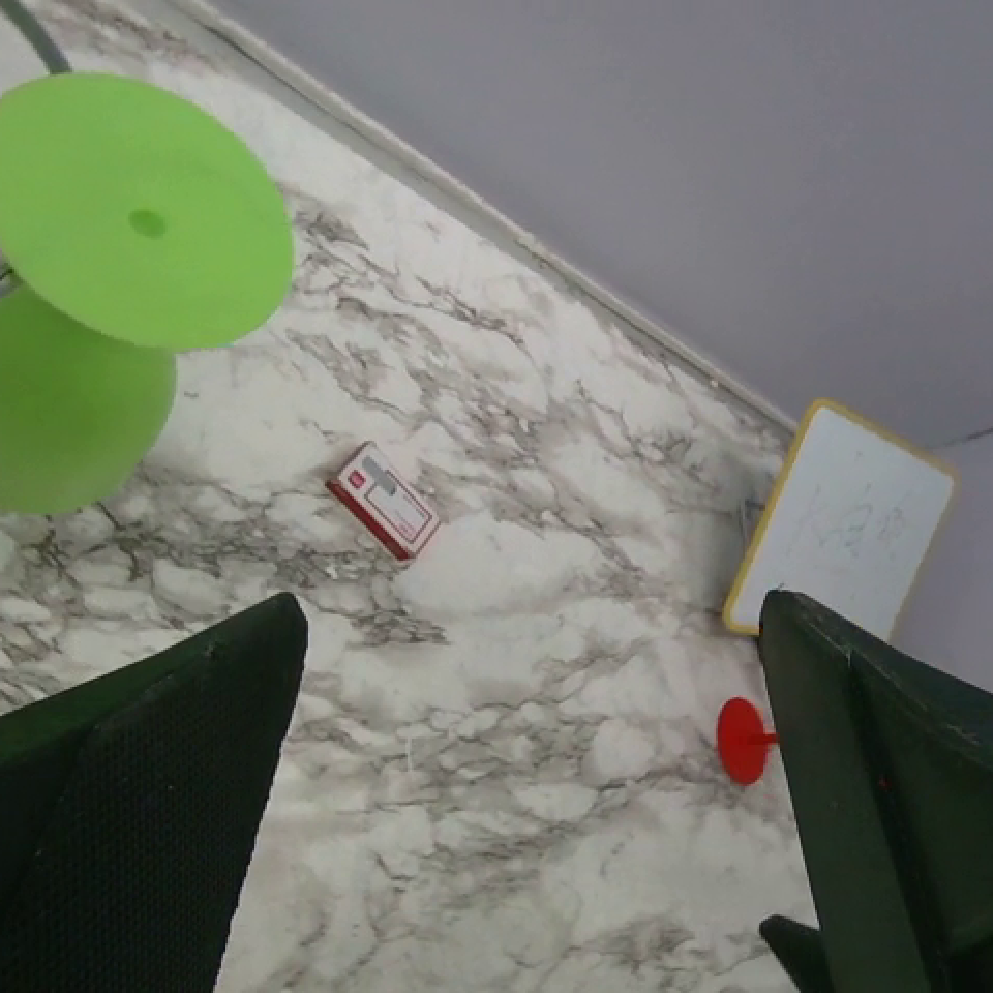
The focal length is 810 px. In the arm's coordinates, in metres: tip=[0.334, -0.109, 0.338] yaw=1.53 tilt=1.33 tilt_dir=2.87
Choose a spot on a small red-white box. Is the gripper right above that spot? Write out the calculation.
Small red-white box: pixel (369, 487)
Where the gripper would land: (64, 735)
Offset right in the picture ≈ 0.134 m
Offset up in the picture ≈ 0.154 m
Picture right, in the arm's axes = (cos(yaw), sin(yaw)) = (cos(1.53), sin(1.53)) = (0.041, 0.999)
Picture up, in the arm's axes = (-sin(yaw), cos(yaw)) = (-0.999, 0.041)
Move = offset right × picture right + offset up × picture up = 0.134 × (0.041, 0.999) + 0.154 × (-0.999, 0.041) = (-0.148, 0.140) m
Target = tip + move = (0.334, -0.109) + (-0.148, 0.140) = (0.186, 0.031) m
Length of the move = √((-0.148)² + 0.140²) = 0.204 m
Lined up (within 0.02 m)? 0.204 ≥ 0.02, so no
